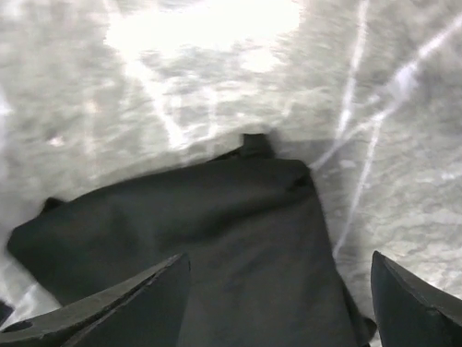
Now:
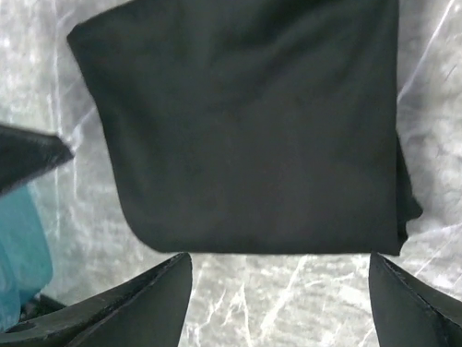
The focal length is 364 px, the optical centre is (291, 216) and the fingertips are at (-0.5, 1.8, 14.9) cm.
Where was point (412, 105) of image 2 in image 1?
[349, 254]
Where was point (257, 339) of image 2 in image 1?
out of view
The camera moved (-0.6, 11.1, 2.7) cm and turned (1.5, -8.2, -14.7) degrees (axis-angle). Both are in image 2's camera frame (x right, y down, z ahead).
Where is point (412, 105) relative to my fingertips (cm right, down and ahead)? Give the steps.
In image 1: (349, 254)
Lens distortion: small
Corrected for the turn = (349, 254) rotated by (-1.5, 8.2, 14.7) degrees = (390, 286)
Disparity in y = 286 - 105 = 181 px
Pixels from centre = 286 - 216 = 70 px
Depth = (focal length × move down - pixels from centre × move ahead) / disparity = (364 × 11.1 - 70 × 2.7) / 181 = (4040.4 - 189) / 181 = 3851.4 / 181 = 21.3 cm
Right of the camera = (x - centre x) × depth / focal length = (412 - 291) × 21.3 / 364 = 7.1 cm
Down from the camera = (y - centre y) × depth / focal length = (105 - 216) × 21.3 / 364 = -6.5 cm
Offset = (right, down, depth) - fingertips = (7.1, -6.5, 21.3) - (-0.5, 1.8, 14.9) = (7.6, -8.3, 6.4) cm
Between the fingers? no
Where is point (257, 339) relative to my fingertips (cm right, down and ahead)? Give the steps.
In image 1: out of view, so can't triangulate
Estimated depth ≈ 35.6 cm
Right of the camera = (x - centre x) × depth / focal length = (257 - 291) × 35.6 / 364 = -3.3 cm
Down from the camera = (y - centre y) × depth / focal length = (339 - 216) × 35.6 / 364 = 12.0 cm
Offset = (right, down, depth) - fingertips = (-3.3, 12.0, 35.6) - (-0.5, 1.8, 14.9) = (-2.8, 10.2, 20.7) cm
Between the fingers? no
